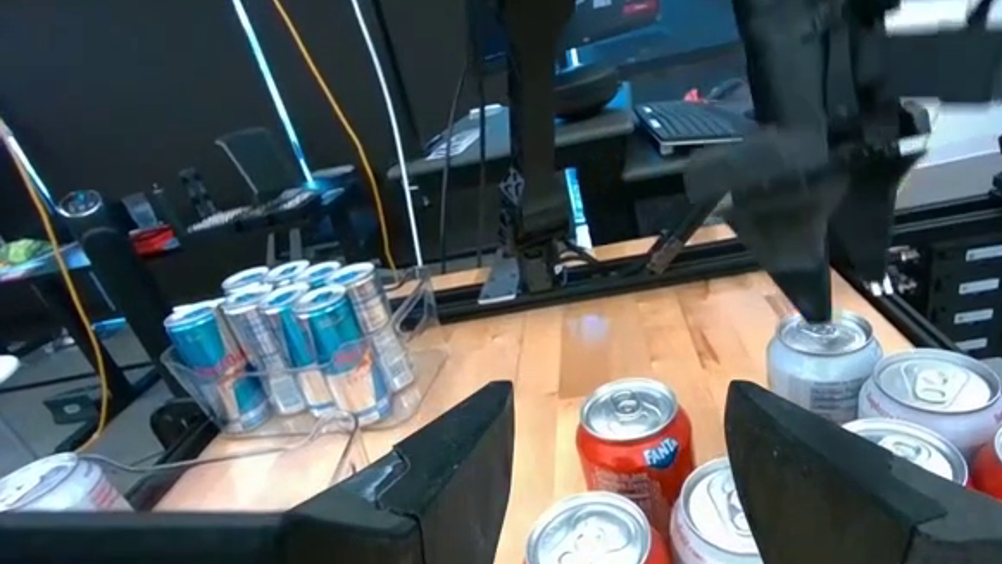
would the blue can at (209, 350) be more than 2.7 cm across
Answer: Yes
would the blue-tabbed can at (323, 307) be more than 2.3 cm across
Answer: Yes
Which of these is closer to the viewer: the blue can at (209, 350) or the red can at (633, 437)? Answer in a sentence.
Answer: Between the blue can at (209, 350) and the red can at (633, 437), the one closer to the camera is the red can.
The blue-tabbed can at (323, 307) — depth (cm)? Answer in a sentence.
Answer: The z-distance from the camera to the blue-tabbed can at (323, 307) is 51.7 cm.
